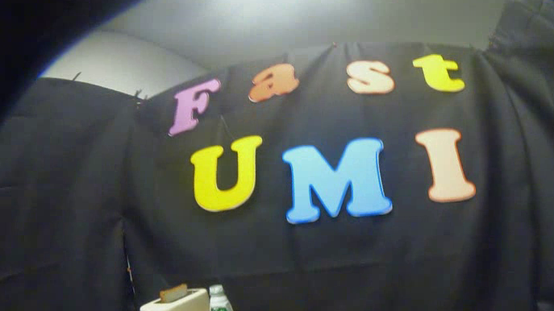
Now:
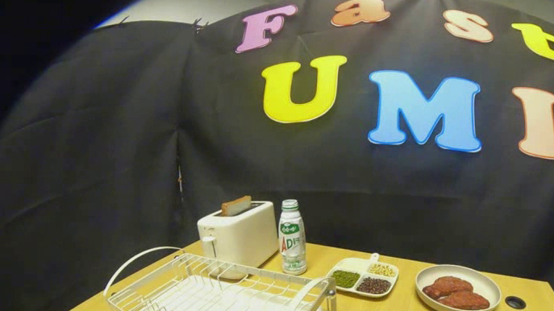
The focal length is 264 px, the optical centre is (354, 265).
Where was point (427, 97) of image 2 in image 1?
[334, 167]
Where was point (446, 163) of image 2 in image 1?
[362, 229]
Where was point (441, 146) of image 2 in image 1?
[353, 214]
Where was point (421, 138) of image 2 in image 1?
[333, 211]
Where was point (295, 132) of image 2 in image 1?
[224, 220]
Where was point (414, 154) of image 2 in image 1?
[330, 227]
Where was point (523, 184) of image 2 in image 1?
[440, 231]
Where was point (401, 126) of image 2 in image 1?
[314, 201]
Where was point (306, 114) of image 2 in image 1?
[232, 201]
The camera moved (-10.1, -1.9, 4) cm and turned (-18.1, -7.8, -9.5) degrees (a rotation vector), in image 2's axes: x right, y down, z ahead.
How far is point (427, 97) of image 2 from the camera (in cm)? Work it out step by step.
In image 1: (334, 167)
Lens distortion: too large to triangulate
Depth ~ 58.8 cm
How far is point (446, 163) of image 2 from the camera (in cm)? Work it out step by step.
In image 1: (362, 229)
Lens distortion: too large to triangulate
Depth ~ 67.0 cm
